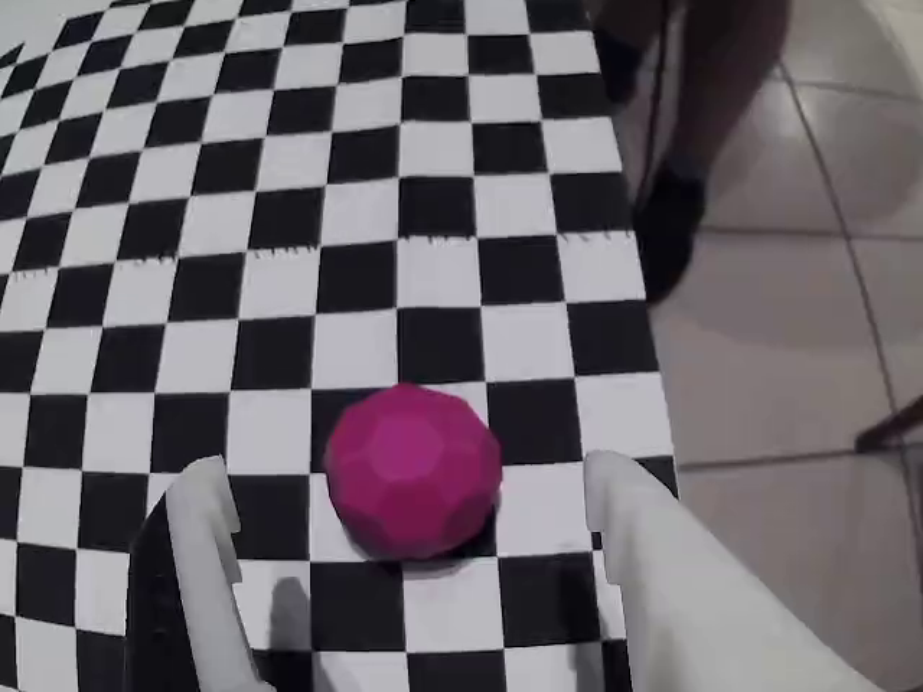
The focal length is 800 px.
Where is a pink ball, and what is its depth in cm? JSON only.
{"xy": [414, 467], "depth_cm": 13.5}
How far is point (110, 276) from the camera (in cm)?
18.7
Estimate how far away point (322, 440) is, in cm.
16.9
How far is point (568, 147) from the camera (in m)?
0.213
